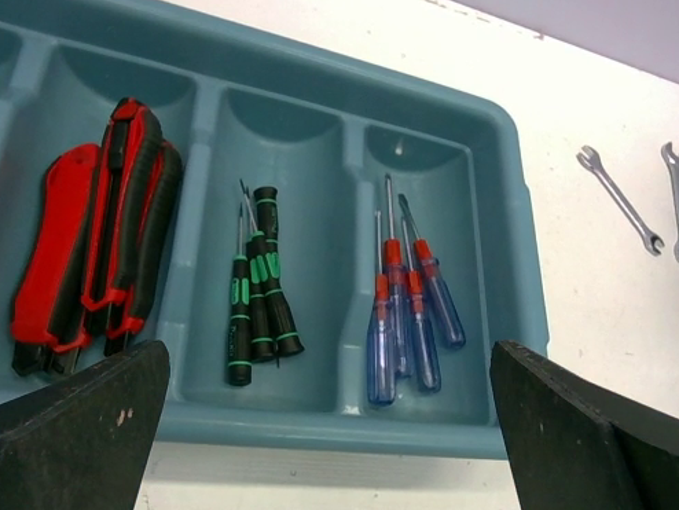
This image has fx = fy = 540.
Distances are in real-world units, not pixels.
the spot at (384, 402) distance from the spot at (88, 344) ... 21 cm
the spot at (308, 216) distance from the spot at (587, 216) ... 33 cm
the spot at (439, 268) distance from the spot at (606, 226) ... 25 cm
camera-to-spot at (180, 458) distance ... 35 cm
